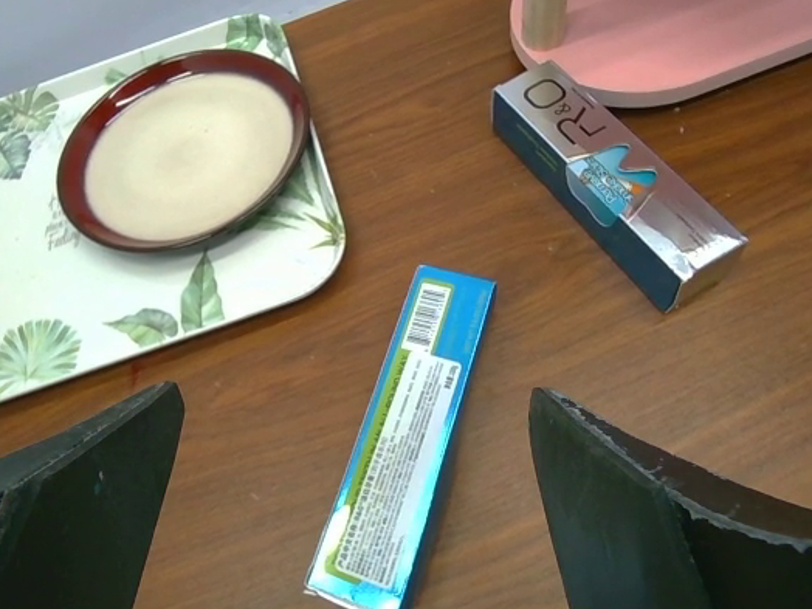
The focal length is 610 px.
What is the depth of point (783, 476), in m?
0.313
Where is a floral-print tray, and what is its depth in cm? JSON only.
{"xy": [2, 304], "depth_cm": 45.0}
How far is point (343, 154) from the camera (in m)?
0.467
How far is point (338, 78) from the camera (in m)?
0.507
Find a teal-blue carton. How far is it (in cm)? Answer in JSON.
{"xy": [374, 547], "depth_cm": 29.4}
